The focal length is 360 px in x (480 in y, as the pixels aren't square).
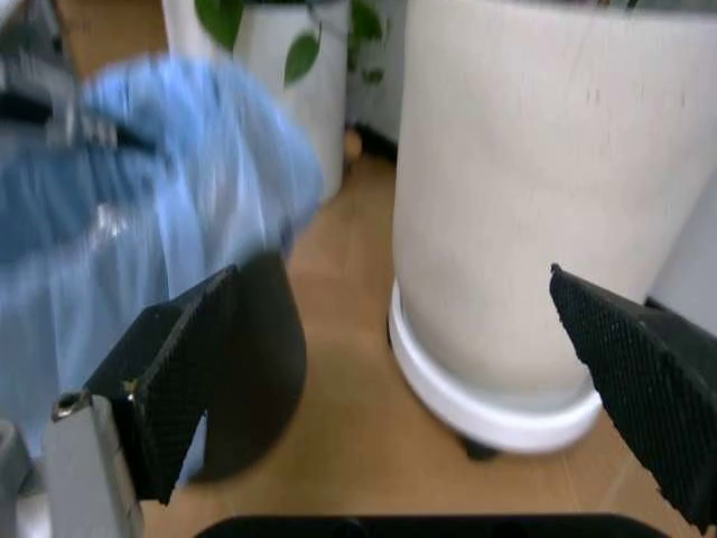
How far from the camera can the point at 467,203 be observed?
1.446 ft

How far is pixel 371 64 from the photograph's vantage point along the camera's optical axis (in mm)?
1216

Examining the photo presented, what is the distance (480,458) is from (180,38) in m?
1.25

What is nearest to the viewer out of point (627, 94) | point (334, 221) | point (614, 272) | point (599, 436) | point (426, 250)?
point (627, 94)

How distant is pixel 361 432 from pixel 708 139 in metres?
0.54

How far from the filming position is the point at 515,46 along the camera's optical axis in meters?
0.35

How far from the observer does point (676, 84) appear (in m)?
0.32

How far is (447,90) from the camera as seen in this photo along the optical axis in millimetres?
418

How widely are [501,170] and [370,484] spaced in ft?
1.34

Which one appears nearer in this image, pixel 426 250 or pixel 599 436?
pixel 426 250

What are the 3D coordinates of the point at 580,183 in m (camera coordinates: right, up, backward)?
(0.232, 0.069, -0.370)

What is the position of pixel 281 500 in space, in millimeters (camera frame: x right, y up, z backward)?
(-116, -266, -561)

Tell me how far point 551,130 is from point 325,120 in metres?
0.74

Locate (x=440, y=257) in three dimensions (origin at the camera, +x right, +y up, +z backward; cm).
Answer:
(11.6, 1.6, -49.9)

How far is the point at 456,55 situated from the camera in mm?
396

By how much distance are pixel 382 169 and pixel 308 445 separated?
0.85 meters

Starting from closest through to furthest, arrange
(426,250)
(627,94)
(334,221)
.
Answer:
(627,94)
(426,250)
(334,221)

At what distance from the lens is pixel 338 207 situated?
1.12 metres

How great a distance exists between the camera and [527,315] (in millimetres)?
458

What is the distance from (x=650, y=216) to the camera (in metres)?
0.39

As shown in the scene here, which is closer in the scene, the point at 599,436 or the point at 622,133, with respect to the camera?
the point at 622,133

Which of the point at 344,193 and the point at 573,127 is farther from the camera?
the point at 344,193

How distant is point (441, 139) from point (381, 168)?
2.830ft
